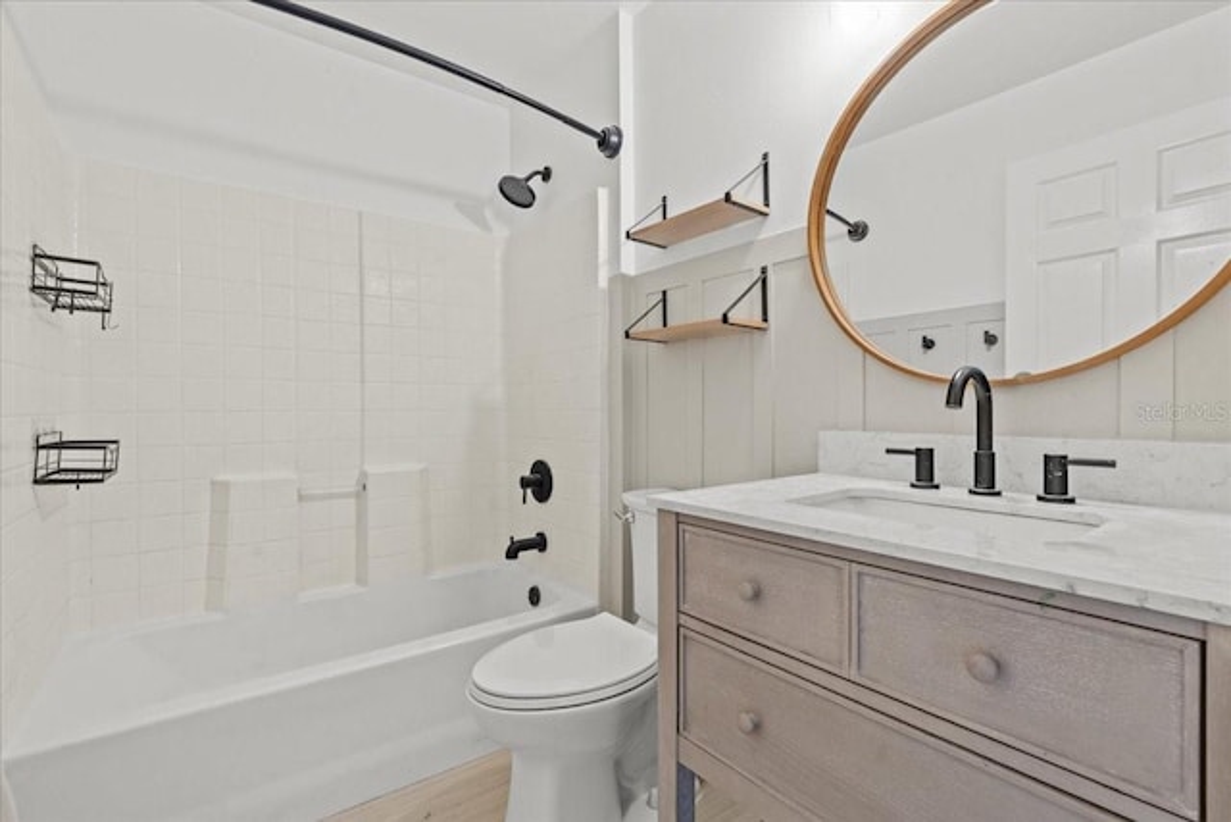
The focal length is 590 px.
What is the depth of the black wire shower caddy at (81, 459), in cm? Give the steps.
Edges: (33, 458), (119, 463)
Physical span ≈ 22.7 cm
Span in the image = √((119 − 33)² + (463 − 458)²) = 86 px
Depth = focal length × physical span ÷ span in the image = 590 × 22.7 ÷ 86 = 155.7 cm
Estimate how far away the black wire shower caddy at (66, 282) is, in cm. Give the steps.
Edges: (29, 276), (113, 299)
Physical span ≈ 23.6 cm
Span in the image = √((113 − 29)² + (299 − 276)²) = 87 px
Depth = focal length × physical span ÷ span in the image = 590 × 23.6 ÷ 87 = 160.0 cm
